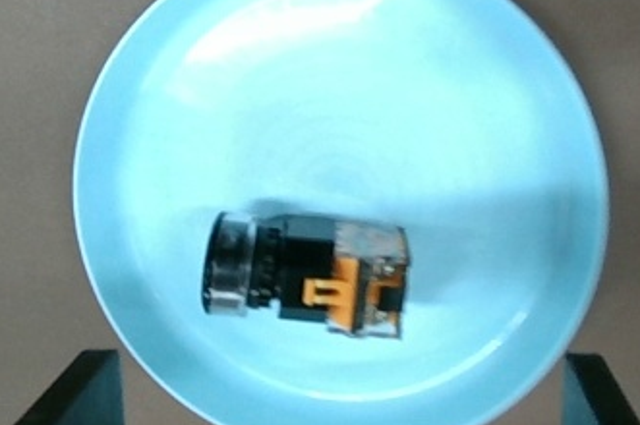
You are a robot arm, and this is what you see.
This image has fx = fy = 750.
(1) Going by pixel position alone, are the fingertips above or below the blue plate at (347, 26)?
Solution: Below.
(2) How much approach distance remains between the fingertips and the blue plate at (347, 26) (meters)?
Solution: Approximately 0.103 m.
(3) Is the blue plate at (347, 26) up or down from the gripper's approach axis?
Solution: Up.
